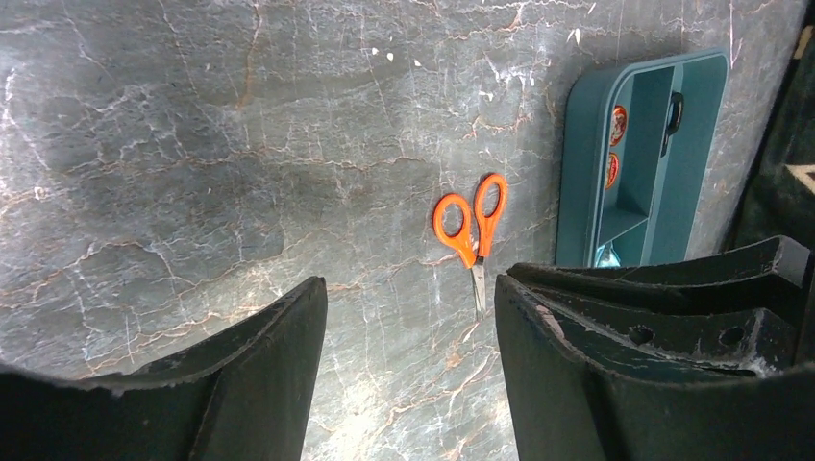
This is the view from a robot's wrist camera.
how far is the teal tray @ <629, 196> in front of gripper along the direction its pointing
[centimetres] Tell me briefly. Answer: 13.7 centimeters.
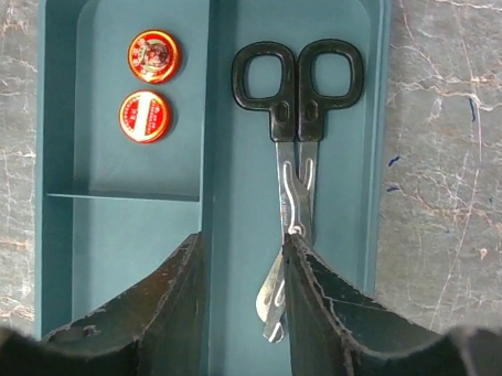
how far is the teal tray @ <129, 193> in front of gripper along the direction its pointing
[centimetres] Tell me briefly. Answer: 7.0 centimeters.
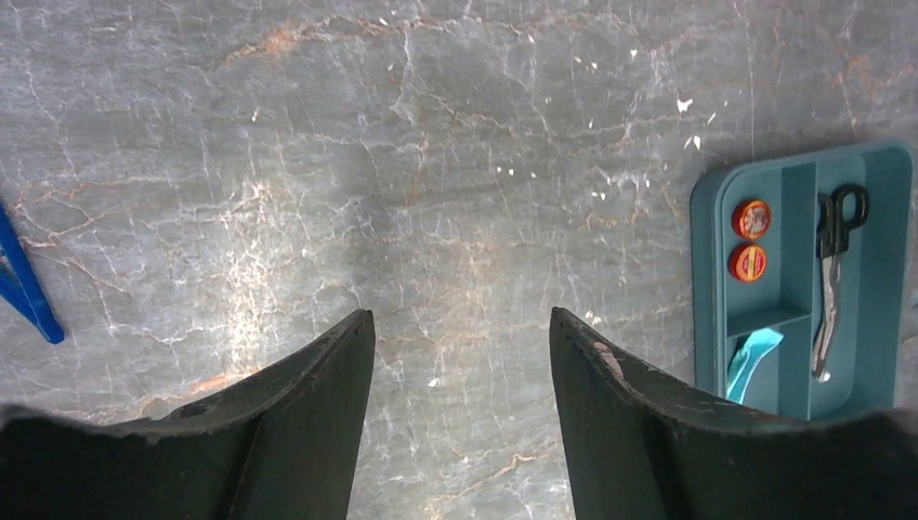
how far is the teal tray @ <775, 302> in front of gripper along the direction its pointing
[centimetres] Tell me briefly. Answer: 10.6 centimeters.
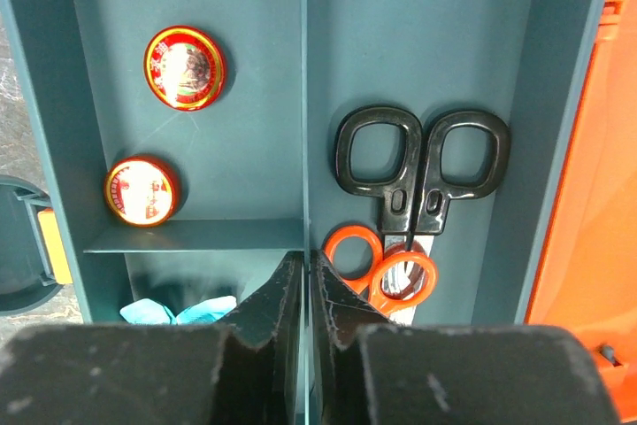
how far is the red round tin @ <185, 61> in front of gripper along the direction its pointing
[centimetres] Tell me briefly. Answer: 3.3 centimeters.
